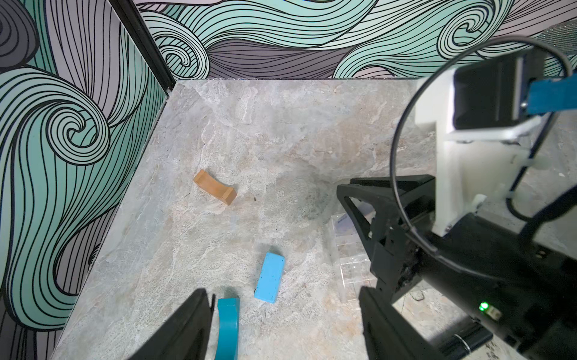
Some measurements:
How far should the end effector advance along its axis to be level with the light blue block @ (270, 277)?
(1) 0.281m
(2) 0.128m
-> (2)
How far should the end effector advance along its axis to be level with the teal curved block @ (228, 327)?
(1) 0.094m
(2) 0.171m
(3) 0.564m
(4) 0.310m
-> (1)
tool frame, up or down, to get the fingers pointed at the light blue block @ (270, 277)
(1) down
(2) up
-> (1)
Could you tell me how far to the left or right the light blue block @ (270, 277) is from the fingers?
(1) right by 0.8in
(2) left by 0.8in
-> (2)
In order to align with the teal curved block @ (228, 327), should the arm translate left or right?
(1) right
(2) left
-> (2)
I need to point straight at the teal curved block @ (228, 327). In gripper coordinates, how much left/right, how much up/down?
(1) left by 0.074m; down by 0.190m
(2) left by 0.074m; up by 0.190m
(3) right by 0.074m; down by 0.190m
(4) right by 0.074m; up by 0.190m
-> (1)
